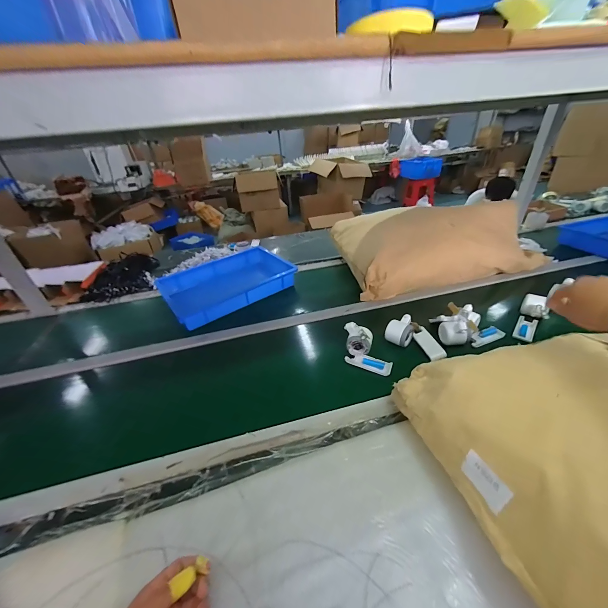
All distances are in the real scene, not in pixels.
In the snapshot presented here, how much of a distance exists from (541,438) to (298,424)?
0.364 metres

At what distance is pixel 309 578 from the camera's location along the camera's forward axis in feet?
1.178

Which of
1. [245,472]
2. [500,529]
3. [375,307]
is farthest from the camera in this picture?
[375,307]

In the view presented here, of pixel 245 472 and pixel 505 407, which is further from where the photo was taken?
pixel 245 472

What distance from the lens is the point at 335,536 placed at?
1.266 ft

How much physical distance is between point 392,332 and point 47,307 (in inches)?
46.39

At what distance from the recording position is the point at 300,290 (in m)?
1.094

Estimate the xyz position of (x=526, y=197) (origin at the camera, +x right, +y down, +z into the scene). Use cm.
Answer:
(95.9, -45.7, 114.1)

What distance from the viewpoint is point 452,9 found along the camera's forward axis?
0.482 meters

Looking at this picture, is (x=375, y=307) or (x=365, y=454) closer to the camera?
(x=365, y=454)

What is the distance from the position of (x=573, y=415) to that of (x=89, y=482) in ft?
2.295

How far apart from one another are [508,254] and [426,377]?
692mm

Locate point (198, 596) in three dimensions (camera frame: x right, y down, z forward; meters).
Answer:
(-0.122, 0.338, 0.306)

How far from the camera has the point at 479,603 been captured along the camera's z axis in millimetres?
299

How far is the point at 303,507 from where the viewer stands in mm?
414

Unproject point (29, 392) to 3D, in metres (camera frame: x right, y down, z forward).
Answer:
(-0.701, 0.225, 0.677)

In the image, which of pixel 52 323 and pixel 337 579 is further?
pixel 52 323

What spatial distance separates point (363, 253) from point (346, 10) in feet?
1.773

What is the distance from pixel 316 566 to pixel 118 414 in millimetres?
650

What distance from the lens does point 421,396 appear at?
1.459ft

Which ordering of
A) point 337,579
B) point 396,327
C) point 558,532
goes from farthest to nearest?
point 396,327 → point 337,579 → point 558,532

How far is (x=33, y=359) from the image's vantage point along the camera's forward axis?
862 millimetres

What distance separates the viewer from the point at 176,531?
391mm
